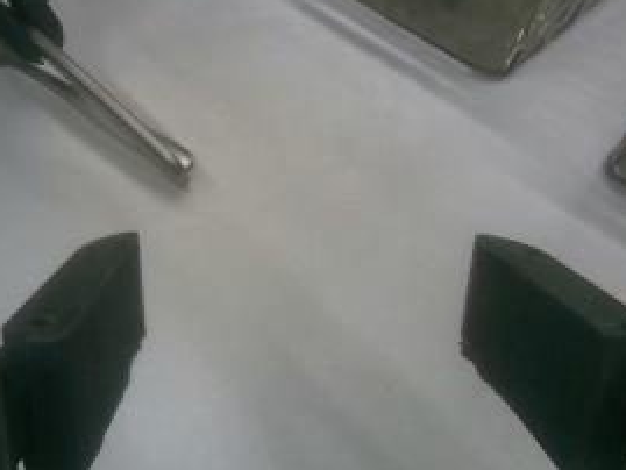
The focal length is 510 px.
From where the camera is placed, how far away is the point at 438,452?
157 millimetres

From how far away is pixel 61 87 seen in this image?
237 millimetres

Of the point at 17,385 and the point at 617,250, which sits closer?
the point at 17,385

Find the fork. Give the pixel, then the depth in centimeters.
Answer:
(103,96), 22.0 centimeters

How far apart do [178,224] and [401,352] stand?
3.80 inches

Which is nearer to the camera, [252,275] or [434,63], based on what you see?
[252,275]

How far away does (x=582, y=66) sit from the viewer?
9.65 inches

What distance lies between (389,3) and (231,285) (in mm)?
163

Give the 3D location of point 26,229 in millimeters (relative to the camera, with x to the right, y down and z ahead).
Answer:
(-117, -2, 194)

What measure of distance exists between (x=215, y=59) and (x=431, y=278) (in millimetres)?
150

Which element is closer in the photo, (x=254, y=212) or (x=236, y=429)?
(x=236, y=429)

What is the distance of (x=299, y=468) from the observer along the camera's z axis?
0.501ft

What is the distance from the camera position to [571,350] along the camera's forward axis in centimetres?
7.7

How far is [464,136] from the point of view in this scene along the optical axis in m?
0.223

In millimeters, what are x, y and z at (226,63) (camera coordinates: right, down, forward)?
(-43, -85, 246)

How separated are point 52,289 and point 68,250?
130 millimetres

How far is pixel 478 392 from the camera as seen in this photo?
6.56 inches

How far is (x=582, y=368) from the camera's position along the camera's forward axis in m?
0.075
